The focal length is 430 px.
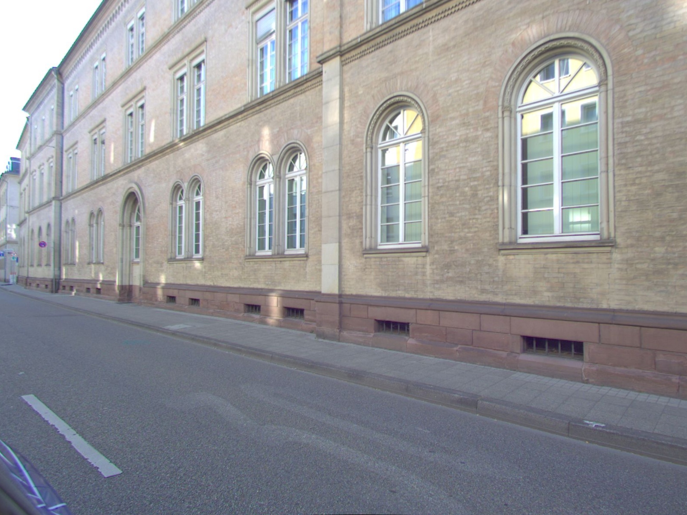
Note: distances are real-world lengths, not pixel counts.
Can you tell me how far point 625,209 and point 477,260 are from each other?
213 centimetres

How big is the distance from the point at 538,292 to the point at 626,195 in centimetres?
164

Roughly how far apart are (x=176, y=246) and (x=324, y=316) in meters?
9.35

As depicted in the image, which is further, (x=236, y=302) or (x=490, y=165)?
(x=236, y=302)

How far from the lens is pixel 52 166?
2984cm

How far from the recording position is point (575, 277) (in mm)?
5584

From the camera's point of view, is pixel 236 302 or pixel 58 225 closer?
pixel 236 302

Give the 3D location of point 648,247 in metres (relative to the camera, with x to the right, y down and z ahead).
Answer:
(3.69, -0.12, 5.02)

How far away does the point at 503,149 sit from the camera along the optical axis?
21.0ft

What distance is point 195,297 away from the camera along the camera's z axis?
1417 centimetres

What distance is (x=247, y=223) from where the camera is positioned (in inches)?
477

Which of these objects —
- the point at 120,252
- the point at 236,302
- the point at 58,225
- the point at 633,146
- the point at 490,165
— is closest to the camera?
the point at 633,146

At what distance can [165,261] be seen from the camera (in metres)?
16.2

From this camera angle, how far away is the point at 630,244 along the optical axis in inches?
202

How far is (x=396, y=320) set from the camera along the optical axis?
25.3ft

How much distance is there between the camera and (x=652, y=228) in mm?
4977

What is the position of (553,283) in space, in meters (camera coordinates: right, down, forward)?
(2.89, 0.34, 5.78)

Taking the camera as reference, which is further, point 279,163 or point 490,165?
point 279,163

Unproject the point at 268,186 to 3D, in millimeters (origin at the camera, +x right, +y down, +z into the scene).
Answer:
(-2055, -1901, 11846)

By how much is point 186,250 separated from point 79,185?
48.7 feet

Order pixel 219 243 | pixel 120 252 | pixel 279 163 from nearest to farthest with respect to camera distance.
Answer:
pixel 279 163 < pixel 219 243 < pixel 120 252

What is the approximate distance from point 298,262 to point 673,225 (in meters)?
7.43

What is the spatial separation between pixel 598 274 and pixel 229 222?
33.2ft
